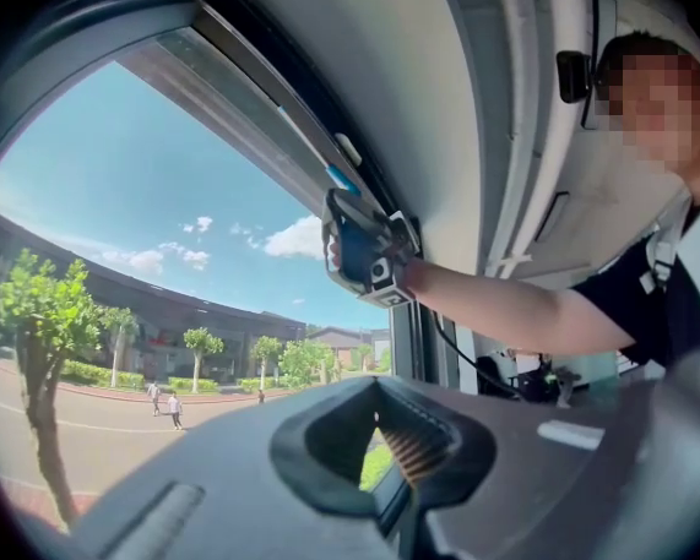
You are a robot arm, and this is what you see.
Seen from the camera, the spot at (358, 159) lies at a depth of 32 cm.
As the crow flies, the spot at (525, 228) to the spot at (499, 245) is 23 cm.
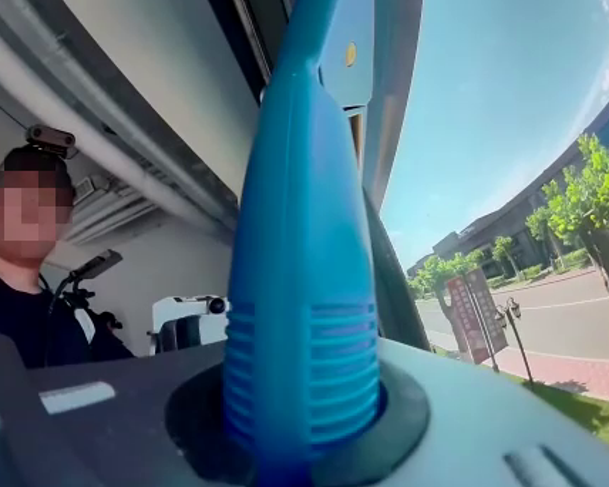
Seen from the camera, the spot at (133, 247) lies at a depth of 226 cm.
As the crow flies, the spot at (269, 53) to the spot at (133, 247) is 286 cm.
